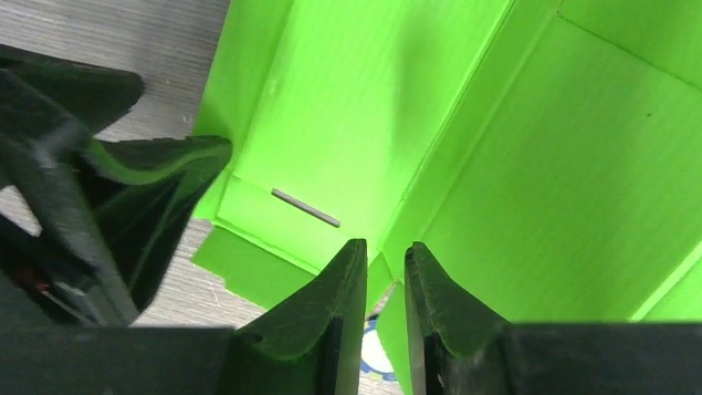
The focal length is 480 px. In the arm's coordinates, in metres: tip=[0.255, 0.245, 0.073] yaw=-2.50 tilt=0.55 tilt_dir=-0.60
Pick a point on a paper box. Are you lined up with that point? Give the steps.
Paper box: at (526, 107)
Spot straight below the gripper: (411, 188)
Gap right in the picture ≈ 0.043 m
Gap up in the picture ≈ 0.039 m
Picture right, in the arm's axes = (cos(yaw), sin(yaw)) = (cos(-2.50), sin(-2.50)) = (-0.801, -0.598)
Picture up, in the arm's axes = (-sin(yaw), cos(yaw)) = (0.598, -0.801)
Move = gap right × picture right + gap up × picture up = 0.043 × (-0.801, -0.598) + 0.039 × (0.598, -0.801) = (-0.011, -0.057) m
New position = tip + move = (0.255, 0.245) + (-0.011, -0.057) = (0.244, 0.188) m
Length of the move = √((-0.011)² + (-0.057)²) = 0.058 m
Lined up (within 0.02 m)? 0.058 ≥ 0.02, so no
